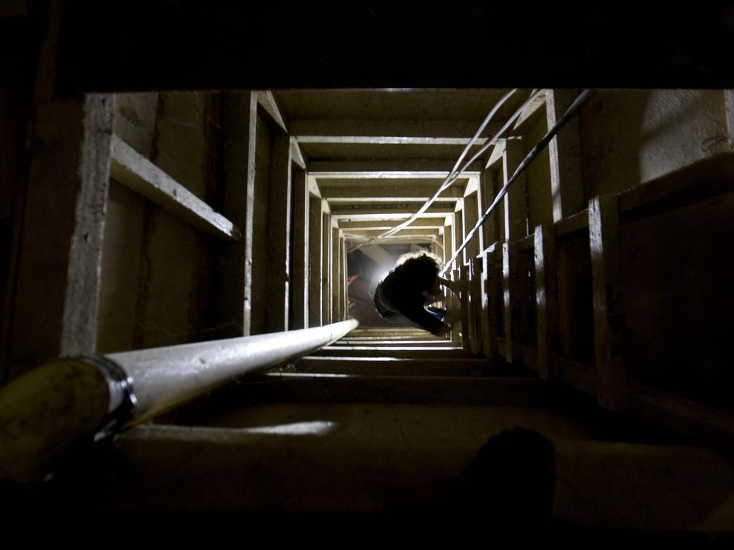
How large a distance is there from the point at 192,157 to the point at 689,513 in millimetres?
3145

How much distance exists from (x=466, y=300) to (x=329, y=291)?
3.54 meters

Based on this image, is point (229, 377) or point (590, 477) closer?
point (590, 477)

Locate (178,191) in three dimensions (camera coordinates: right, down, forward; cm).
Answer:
(-111, -49, 194)

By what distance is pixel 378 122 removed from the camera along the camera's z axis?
4.24m

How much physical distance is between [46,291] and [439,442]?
1.54m

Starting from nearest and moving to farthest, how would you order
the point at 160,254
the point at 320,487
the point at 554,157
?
the point at 320,487 < the point at 160,254 < the point at 554,157

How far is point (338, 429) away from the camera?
171 centimetres

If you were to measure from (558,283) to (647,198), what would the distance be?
3.08ft

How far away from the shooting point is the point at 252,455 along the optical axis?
3.86 feet

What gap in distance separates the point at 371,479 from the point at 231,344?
3.41ft

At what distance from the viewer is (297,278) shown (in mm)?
4668

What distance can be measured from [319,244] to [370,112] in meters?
2.55

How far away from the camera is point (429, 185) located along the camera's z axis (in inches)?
241

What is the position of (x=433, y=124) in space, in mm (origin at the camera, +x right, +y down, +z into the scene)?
(854, -1943, 4250)

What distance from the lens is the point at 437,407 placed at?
2.10m

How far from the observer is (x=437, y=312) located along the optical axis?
6.41m

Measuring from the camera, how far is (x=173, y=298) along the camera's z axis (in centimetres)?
220

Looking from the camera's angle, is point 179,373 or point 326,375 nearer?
point 179,373

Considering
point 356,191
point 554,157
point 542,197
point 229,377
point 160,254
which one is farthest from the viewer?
point 356,191

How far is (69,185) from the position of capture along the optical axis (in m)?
1.25

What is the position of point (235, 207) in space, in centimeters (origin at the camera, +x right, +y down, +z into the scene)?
(-114, -59, 287)

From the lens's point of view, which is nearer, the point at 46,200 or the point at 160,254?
the point at 46,200
